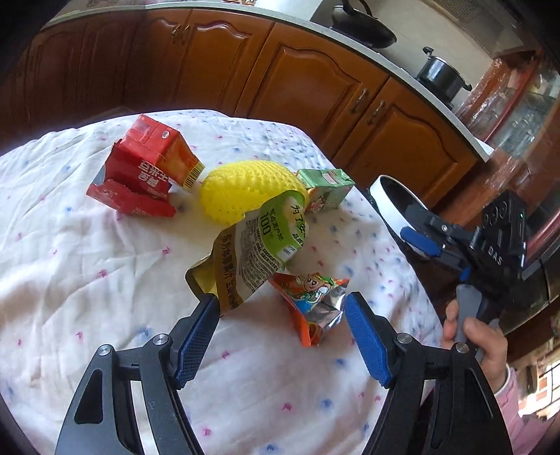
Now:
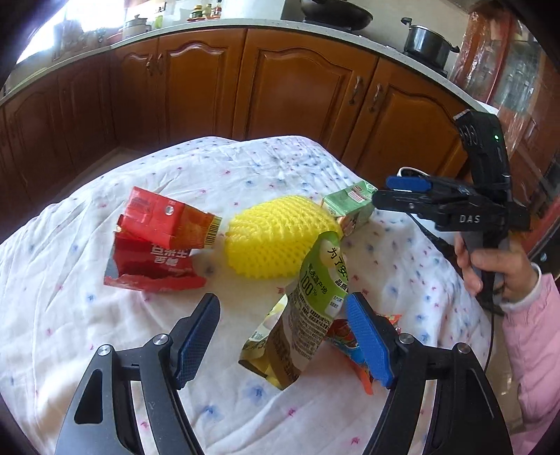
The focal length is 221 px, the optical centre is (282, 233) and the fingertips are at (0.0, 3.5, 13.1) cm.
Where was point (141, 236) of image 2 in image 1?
[134, 151]
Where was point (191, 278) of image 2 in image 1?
[164, 204]
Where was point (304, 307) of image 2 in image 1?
[258, 243]
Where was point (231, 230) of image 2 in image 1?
[210, 174]
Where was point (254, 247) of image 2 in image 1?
[227, 190]
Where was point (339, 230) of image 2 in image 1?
[306, 196]
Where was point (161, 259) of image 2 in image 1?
[144, 176]
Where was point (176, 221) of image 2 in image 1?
[168, 144]
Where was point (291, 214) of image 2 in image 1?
[266, 170]
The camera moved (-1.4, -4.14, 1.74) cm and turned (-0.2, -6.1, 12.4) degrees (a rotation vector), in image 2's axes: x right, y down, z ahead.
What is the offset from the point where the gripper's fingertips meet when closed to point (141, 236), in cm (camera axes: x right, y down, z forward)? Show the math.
Same point in image 1: (134, 151)
Lens distortion: too large to triangulate
Depth by eye ~ 12.6 cm
Right of the camera ~ -9.5 cm
Down from the camera ~ 0.2 cm
From the fingertips = (right, down, depth) - fingertips = (-9.5, 0.2, 12.6) - (0.0, 3.5, 13.1) = (-9.5, -3.3, -0.5) cm
Between the fingers? no
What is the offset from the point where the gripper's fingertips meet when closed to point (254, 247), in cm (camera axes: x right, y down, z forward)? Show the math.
Same point in image 1: (227, 190)
Lens distortion: small
Corrected for the turn = (227, 190) rotated by (0.2, 6.1, -12.4) degrees = (243, 200)
Disparity in y = 200 - 247 = -47 px
Pixels from centre = 200 - 233 = -33 px
Depth = (focal length * move down - pixels from centre * move ahead) / disparity = (221 * (-4.14) - (-33) * 1.74) / (-47) = (-914.94 - (-57.42)) / (-47) = -857.52 / (-47) = 18.2 cm
Right of the camera = (x - centre x) * depth / focal length = (254 - 282) * 18.2 / 221 = -2.3 cm
Down from the camera = (y - centre y) * depth / focal length = (247 - 233) * 18.2 / 221 = 1.2 cm
From the fingertips = (right, down, depth) - fingertips = (-2.3, 1.2, 18.2) - (0.0, 3.5, 13.1) = (-2.3, -2.3, 5.1) cm
Between the fingers? no
